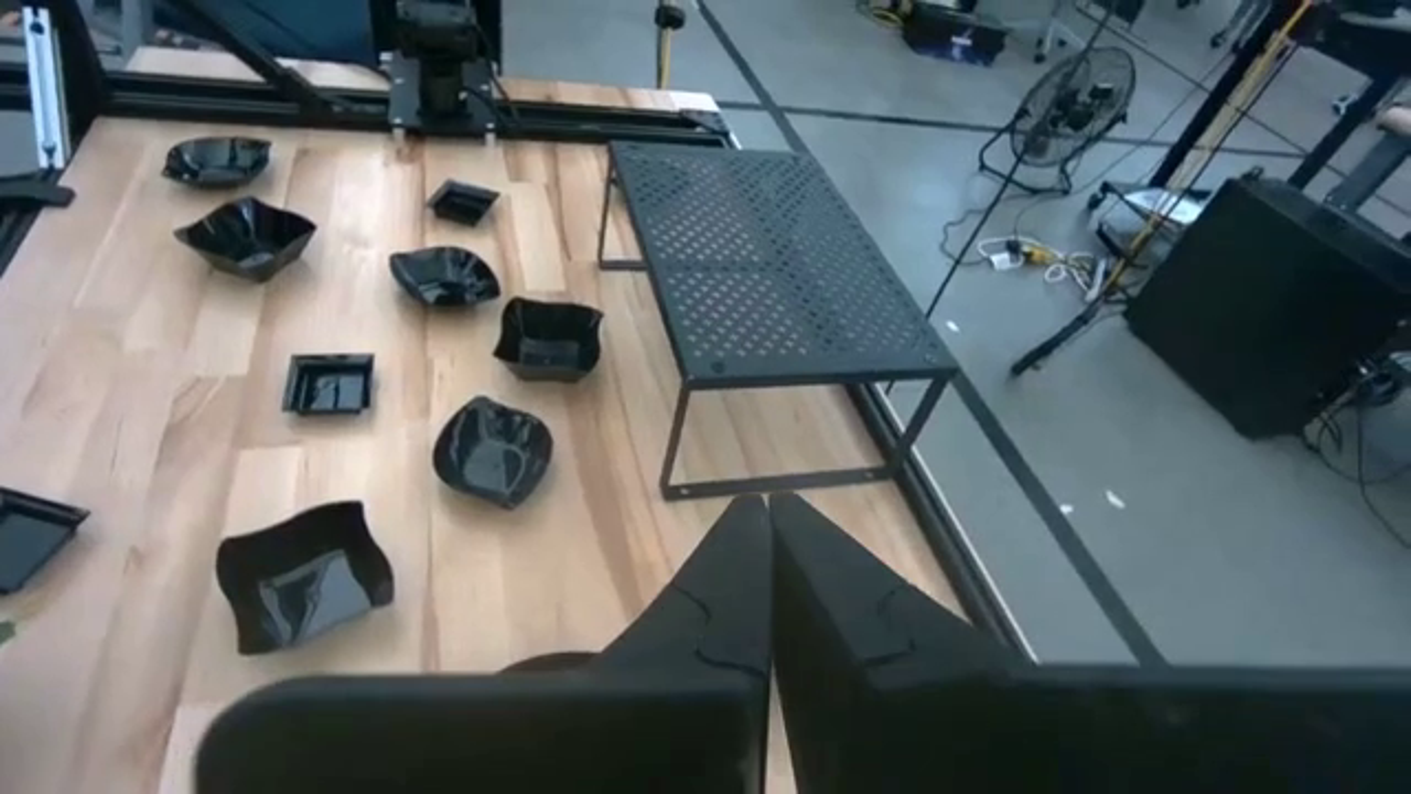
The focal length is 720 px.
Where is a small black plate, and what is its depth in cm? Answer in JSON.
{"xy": [492, 453], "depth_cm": 54.0}
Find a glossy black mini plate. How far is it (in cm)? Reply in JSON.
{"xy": [331, 378], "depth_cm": 58.1}
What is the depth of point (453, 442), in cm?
53.4
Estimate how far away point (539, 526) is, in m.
0.533
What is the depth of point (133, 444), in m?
0.511
